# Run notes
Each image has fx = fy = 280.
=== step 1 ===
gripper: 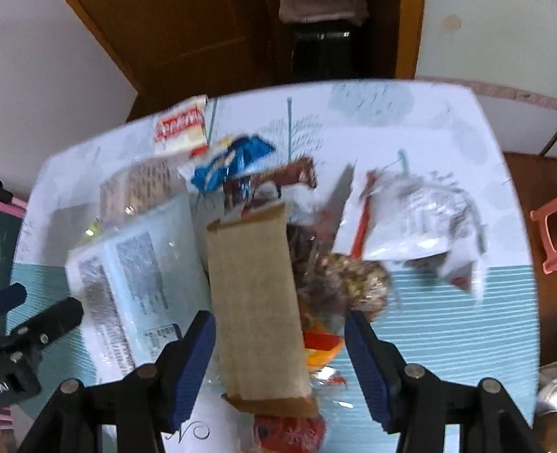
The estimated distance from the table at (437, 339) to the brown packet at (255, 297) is 13 cm.
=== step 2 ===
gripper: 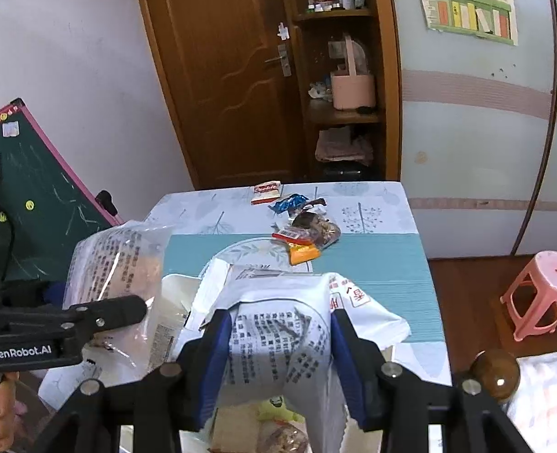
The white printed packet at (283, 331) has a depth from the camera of 11 cm.
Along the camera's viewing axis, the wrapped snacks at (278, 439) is 23 cm out.
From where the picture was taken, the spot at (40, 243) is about 60 cm away.
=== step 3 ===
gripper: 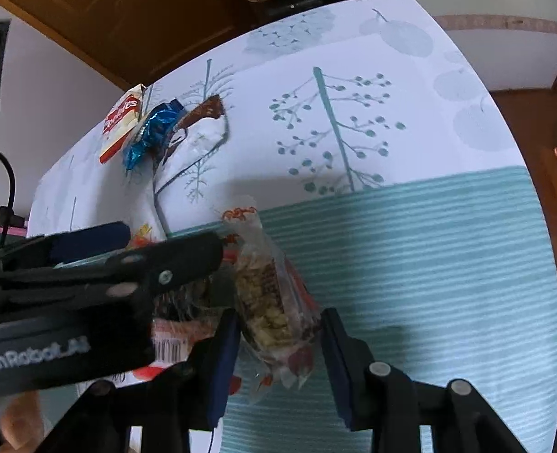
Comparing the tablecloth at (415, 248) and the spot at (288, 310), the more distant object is the tablecloth at (415, 248).
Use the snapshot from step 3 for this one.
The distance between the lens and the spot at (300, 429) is 12 cm.
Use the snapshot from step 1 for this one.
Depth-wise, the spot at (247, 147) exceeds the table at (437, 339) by 7 cm.
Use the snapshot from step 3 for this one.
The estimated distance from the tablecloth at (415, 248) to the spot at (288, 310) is 7 cm.
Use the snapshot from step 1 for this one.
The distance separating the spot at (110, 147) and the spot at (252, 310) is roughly 31 cm.
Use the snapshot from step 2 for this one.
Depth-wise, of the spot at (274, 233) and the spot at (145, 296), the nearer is the spot at (145, 296).
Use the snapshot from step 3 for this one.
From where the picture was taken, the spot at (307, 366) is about 10 cm away.
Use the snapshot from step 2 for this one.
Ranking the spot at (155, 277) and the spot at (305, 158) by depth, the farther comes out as the spot at (305, 158).
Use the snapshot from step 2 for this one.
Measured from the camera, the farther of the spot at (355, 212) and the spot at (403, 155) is the spot at (403, 155).
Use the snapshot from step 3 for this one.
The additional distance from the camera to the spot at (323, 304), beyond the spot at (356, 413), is 8 cm.
